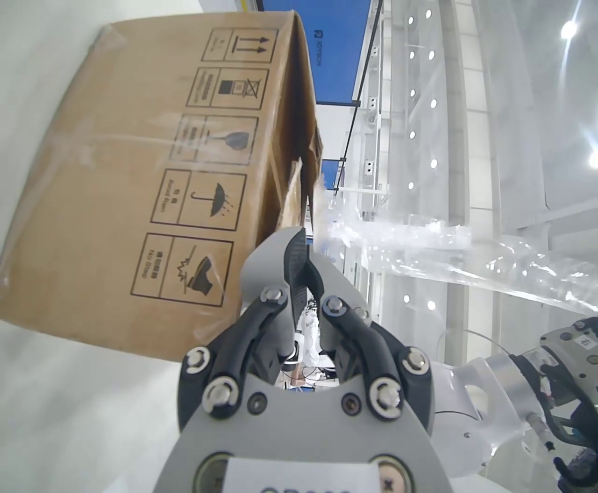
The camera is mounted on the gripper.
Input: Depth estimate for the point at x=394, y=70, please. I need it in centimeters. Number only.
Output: 588.3
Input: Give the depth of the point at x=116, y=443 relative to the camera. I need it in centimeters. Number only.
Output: 21.3
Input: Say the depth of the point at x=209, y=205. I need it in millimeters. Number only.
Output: 119
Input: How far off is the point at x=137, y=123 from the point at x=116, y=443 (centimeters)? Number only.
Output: 31.1
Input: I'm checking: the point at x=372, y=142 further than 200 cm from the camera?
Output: yes
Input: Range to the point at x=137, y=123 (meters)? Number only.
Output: 0.133
